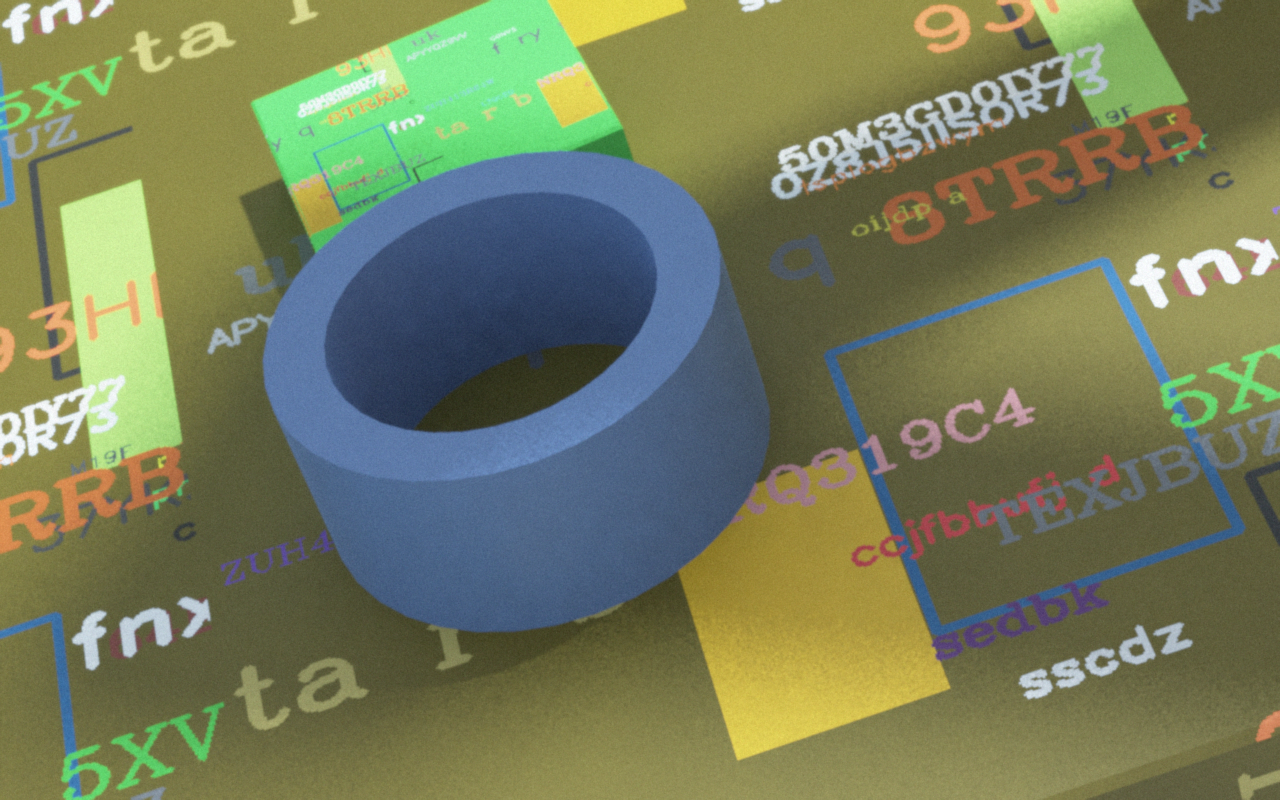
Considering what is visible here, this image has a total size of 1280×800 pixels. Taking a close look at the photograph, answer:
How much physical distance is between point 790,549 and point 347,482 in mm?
97

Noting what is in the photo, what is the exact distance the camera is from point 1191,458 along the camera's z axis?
2.369 feet

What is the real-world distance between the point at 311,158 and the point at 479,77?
0.046m

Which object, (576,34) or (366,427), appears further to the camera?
(576,34)

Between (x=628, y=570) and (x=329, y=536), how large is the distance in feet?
0.268

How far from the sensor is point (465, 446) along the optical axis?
711 millimetres

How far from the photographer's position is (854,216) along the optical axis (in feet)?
2.645

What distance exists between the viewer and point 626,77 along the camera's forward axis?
34.16 inches

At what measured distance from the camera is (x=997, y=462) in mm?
736

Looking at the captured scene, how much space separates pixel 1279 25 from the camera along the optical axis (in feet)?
2.680

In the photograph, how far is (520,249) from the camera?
2.555 feet

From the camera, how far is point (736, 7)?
0.877m

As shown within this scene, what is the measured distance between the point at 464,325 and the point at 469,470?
91 mm

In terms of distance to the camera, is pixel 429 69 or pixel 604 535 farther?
pixel 429 69

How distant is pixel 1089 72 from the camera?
822mm

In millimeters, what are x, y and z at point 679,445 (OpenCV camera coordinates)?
(8, 10, 720)

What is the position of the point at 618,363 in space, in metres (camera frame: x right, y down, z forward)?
(-0.005, -0.008, 0.717)

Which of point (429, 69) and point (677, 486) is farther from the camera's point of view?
point (429, 69)

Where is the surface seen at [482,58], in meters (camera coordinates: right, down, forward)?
(-0.039, -0.085, 0.844)

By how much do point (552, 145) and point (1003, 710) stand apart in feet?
0.660

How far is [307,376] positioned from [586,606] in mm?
79
